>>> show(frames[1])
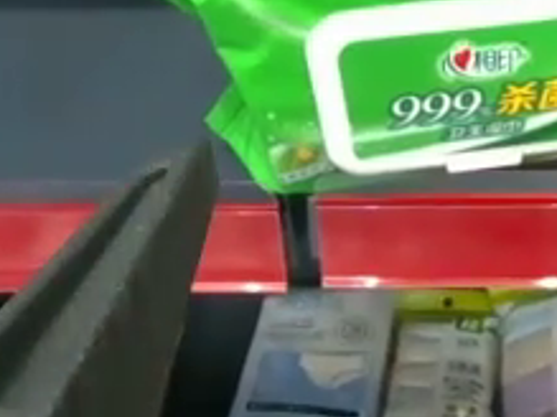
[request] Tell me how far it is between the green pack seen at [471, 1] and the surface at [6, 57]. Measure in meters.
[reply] 0.273 m
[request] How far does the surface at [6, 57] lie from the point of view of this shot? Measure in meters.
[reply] 0.465 m
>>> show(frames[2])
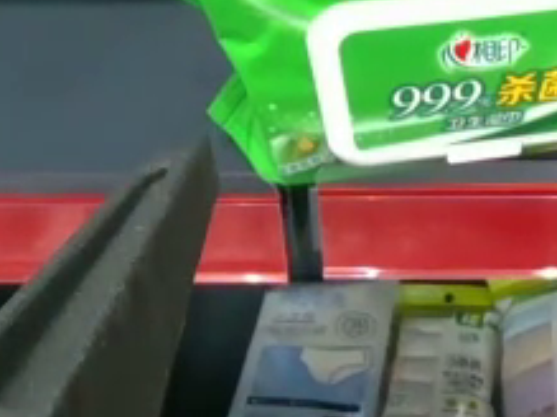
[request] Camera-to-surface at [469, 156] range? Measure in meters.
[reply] 0.334 m
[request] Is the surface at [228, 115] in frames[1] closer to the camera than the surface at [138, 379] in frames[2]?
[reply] nope
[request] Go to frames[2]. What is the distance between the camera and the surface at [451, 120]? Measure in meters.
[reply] 0.320 m
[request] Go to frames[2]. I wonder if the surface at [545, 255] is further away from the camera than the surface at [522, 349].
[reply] nope
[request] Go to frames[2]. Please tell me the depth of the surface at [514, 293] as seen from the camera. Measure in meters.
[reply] 0.749 m
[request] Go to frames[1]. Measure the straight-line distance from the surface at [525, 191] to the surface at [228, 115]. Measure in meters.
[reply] 0.131 m
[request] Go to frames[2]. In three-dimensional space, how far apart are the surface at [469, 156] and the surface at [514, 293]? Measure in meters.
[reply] 0.449 m
